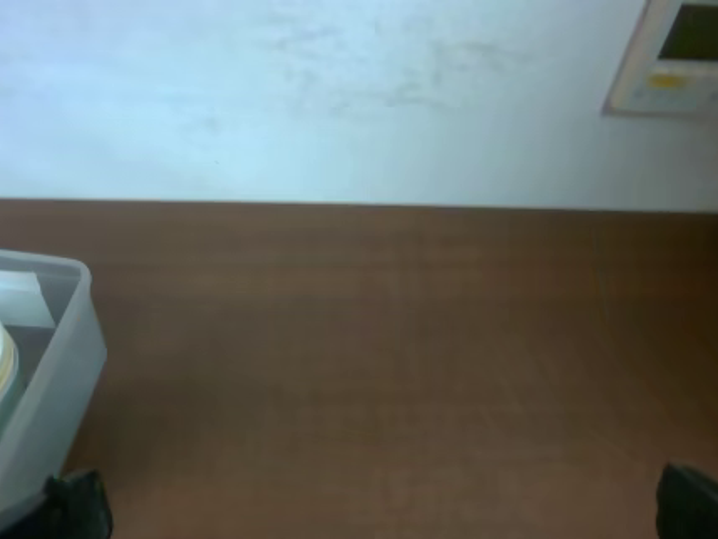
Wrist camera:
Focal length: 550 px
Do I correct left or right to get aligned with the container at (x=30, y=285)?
left
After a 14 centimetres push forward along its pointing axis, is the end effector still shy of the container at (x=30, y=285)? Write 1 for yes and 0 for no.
1
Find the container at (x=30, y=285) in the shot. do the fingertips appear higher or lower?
lower
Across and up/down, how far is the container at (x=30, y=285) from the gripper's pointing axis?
left by 26.7 centimetres; down by 9.4 centimetres
